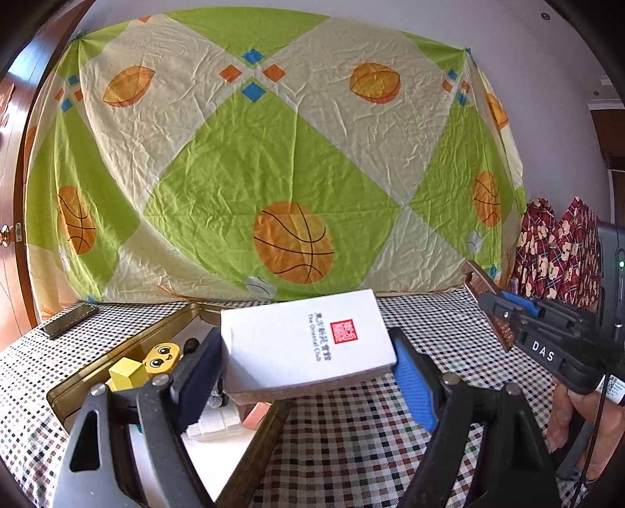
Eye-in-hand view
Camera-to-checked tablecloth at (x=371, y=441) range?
I'd estimate 16.8 cm.

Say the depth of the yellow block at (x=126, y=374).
I'd estimate 14.4 cm.

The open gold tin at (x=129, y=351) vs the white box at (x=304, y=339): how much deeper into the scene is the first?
My estimate is 11.9 cm.

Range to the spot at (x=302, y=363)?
Depth: 9.4 cm.

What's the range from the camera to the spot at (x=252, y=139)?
Looks like 39.3 cm.

